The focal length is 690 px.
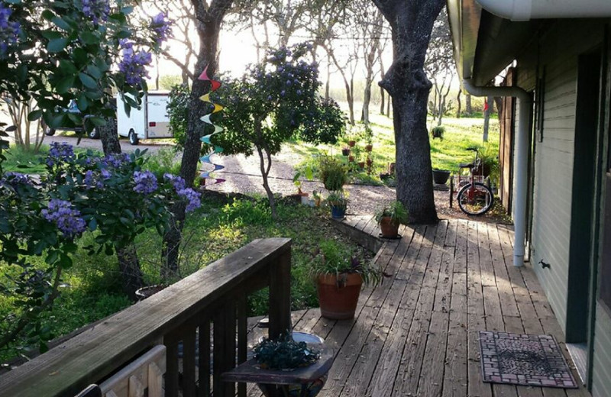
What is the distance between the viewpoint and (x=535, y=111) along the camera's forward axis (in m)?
7.46

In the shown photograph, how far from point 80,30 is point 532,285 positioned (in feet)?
18.2

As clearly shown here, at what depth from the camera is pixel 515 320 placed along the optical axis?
5.35 m

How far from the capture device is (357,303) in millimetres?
5395

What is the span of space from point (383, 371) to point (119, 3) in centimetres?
289

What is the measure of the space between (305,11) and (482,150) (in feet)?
36.7

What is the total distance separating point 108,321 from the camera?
2027mm

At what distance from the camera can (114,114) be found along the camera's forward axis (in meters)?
2.06

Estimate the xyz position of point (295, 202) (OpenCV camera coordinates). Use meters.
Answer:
(-0.19, 0.08, 12.48)

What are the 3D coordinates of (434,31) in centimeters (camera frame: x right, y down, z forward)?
(521, -672, 2767)

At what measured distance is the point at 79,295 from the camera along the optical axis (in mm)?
7750

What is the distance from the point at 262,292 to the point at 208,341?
3701 millimetres

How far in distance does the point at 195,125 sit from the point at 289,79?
4377 millimetres

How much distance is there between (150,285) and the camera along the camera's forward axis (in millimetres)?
6840

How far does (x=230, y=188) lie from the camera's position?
14.7m

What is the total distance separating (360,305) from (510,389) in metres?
1.88

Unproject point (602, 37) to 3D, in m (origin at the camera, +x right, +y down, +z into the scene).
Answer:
(1.64, -0.89, 3.80)

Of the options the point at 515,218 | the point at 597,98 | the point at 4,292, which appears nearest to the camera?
the point at 4,292

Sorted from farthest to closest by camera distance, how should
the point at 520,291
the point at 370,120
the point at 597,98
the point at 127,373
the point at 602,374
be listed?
1. the point at 370,120
2. the point at 520,291
3. the point at 597,98
4. the point at 602,374
5. the point at 127,373

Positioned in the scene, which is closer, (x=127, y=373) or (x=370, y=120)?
(x=127, y=373)

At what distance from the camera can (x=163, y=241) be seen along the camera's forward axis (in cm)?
598

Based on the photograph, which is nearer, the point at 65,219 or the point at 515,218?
the point at 65,219

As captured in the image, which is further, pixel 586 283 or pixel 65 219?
pixel 586 283
